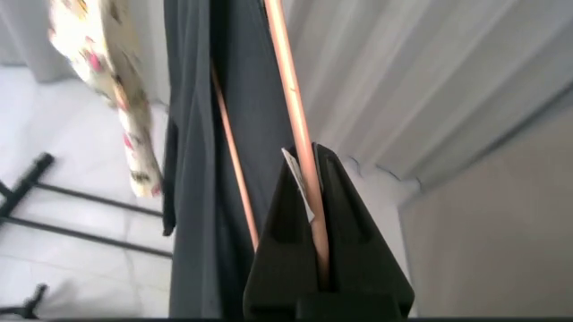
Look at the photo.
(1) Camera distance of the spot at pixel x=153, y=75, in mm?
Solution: 1311mm, roughly.
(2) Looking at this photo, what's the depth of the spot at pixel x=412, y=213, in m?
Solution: Close to 1.430m.
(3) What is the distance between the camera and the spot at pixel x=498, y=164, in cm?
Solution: It's 106.5cm away.
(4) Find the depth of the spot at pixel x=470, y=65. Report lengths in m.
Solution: Depth: 1.087m.
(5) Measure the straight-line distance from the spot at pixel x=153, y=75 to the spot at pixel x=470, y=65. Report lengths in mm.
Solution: About 1327mm apart.
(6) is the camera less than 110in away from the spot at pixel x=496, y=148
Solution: yes
